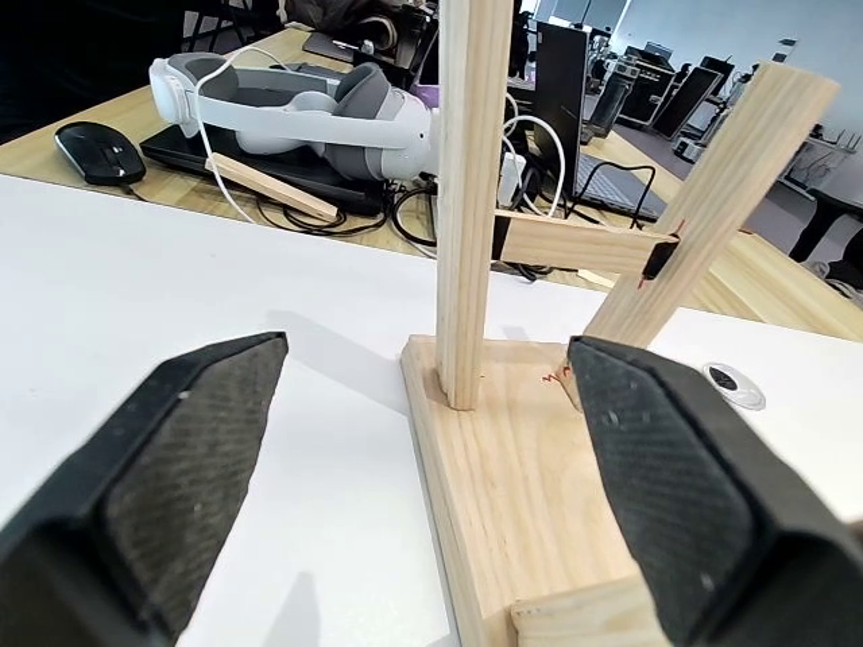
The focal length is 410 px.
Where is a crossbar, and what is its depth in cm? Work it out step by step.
Location: (575, 245)
Endpoints: (579, 269), (585, 226)
Size in pixels = √((585 − 579)² + (269 − 226)²) = 43 px
Actual size ≈ 2.3 cm
Depth = focal length × actual size / size in pixels = 410 × 2.3 / 43 = 21.9 cm
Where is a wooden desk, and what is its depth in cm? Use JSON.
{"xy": [53, 161], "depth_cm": 40.4}
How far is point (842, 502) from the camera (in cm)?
30.9
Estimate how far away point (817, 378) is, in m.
0.444
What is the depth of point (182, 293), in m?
0.302
